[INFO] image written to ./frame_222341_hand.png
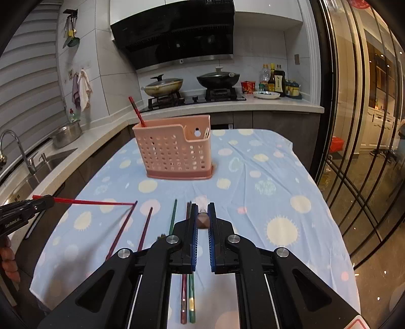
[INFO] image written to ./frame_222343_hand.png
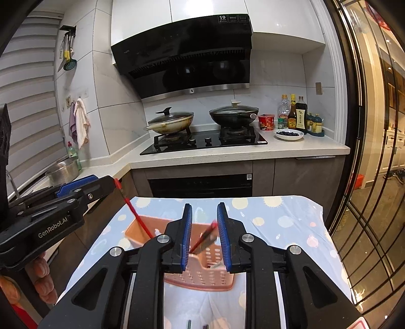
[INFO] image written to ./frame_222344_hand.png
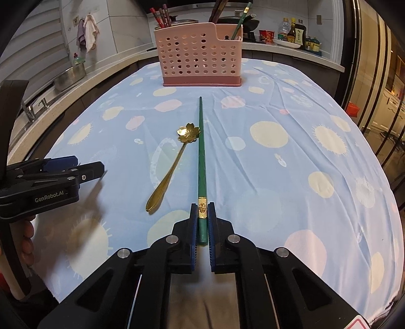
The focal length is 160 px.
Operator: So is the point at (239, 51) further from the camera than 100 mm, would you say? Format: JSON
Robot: {"answer": true}
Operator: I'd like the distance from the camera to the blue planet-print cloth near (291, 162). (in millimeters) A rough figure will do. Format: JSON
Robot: {"answer_mm": 154}
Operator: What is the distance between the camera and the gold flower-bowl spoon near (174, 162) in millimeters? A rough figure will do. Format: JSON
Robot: {"answer_mm": 166}
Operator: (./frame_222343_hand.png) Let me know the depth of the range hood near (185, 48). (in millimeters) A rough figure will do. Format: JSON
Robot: {"answer_mm": 728}
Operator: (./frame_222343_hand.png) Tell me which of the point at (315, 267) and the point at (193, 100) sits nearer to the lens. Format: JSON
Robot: {"answer": "point at (315, 267)"}
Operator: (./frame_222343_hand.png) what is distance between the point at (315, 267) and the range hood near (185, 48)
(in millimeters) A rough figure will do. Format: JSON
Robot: {"answer_mm": 1043}
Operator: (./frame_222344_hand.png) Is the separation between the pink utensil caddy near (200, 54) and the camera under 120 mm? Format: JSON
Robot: {"answer": false}
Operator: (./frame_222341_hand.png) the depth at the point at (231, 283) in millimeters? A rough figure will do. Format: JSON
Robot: {"answer_mm": 181}
